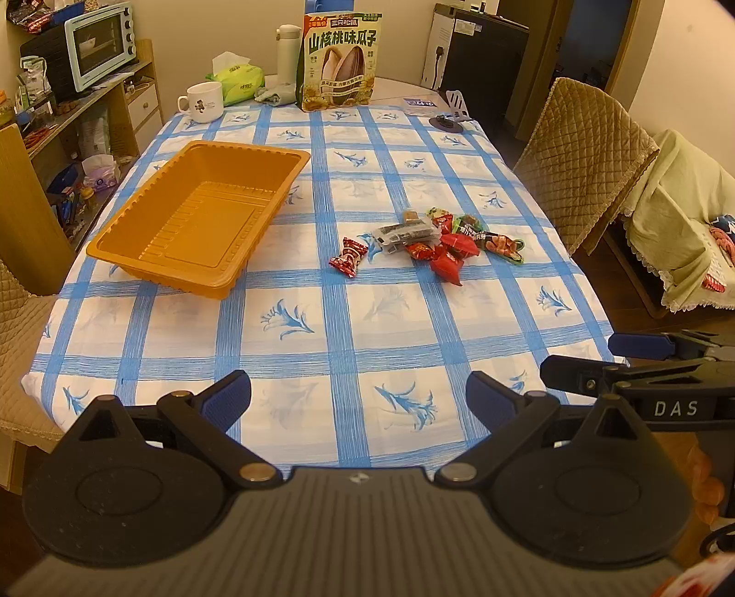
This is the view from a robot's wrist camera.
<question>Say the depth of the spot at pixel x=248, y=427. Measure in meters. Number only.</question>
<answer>0.286</answer>
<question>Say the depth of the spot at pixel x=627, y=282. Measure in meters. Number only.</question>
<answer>1.594</answer>
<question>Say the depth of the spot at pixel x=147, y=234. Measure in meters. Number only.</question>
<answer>0.407</answer>
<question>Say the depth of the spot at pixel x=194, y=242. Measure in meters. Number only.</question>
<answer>0.422</answer>
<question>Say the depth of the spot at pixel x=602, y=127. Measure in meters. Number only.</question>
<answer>0.714</answer>
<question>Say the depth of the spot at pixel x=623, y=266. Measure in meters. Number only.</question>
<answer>1.658</answer>
